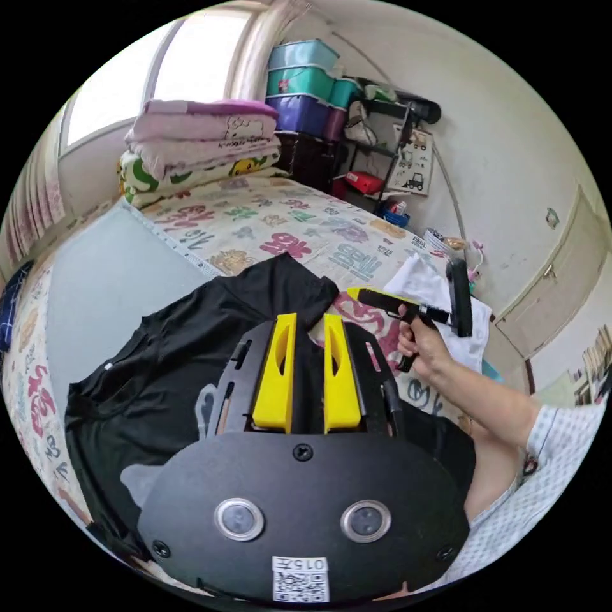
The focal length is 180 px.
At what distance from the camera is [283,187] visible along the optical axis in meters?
1.025

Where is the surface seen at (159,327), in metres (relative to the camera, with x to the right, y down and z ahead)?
(-0.293, 0.031, 0.279)

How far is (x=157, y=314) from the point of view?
291 mm

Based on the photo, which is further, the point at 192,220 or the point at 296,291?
the point at 192,220

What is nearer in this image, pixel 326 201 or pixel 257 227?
pixel 257 227

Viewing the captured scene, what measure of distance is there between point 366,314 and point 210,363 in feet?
1.257

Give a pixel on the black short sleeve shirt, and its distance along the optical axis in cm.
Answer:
(185, 357), 26.8 cm

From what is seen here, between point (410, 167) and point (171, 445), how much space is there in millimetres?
2616

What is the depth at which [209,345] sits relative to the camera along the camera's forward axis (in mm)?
295

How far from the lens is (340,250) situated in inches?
24.86

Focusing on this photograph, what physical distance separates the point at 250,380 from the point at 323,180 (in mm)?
2225

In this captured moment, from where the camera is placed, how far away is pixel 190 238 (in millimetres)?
504

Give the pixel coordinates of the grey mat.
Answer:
[108,274]

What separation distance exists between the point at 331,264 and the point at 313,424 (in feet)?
1.499

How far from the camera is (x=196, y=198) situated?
0.730 m

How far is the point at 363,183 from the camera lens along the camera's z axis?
1.539m

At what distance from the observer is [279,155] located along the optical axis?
1.084 meters

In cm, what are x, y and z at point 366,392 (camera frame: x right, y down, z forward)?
(2.5, 3.5, 7.1)

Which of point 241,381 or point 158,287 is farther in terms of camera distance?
point 158,287
